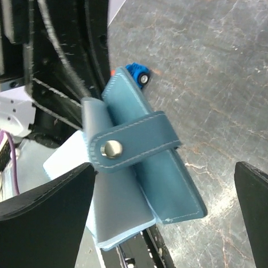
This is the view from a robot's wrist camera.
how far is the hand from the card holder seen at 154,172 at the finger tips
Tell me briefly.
That's about 0.7 cm.
